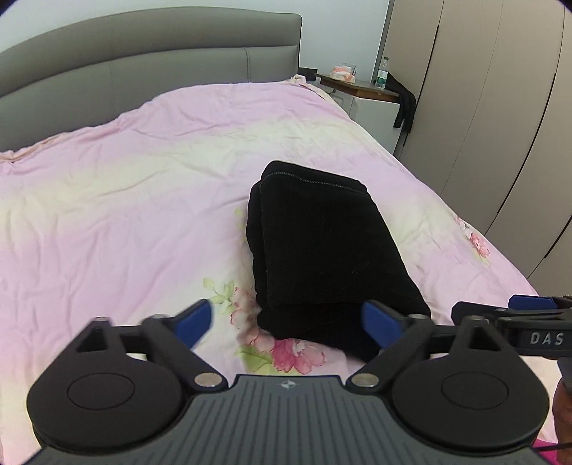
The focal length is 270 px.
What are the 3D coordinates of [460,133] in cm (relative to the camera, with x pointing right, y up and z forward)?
(110.8, 69.3, 134.2)

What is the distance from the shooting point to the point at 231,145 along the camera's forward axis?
0.64m

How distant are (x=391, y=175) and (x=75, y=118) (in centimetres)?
119.1

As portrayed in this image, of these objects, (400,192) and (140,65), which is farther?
(140,65)

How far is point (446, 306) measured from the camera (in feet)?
1.43

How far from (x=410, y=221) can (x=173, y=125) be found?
728 millimetres

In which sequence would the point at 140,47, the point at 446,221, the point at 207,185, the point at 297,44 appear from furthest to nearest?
1. the point at 297,44
2. the point at 140,47
3. the point at 446,221
4. the point at 207,185

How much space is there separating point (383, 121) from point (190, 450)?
1.79 metres

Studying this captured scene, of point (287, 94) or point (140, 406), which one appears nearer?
point (140, 406)

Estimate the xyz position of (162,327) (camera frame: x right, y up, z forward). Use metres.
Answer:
(-0.046, -0.032, 0.086)

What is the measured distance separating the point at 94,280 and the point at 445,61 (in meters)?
1.97

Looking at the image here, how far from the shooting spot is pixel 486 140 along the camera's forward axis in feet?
3.90

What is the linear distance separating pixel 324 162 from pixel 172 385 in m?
0.64

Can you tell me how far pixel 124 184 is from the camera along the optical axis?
49.9 centimetres

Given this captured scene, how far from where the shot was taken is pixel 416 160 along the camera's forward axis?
5.852 feet

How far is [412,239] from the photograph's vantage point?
1.821ft

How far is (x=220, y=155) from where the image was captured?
60.4cm

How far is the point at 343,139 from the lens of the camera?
2.444 ft

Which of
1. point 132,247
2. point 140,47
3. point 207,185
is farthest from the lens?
point 140,47

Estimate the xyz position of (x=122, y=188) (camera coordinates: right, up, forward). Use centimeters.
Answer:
(-36.0, 11.3, 48.7)

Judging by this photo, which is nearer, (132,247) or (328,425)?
(328,425)

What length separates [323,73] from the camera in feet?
4.92

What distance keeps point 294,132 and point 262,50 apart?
72.3cm
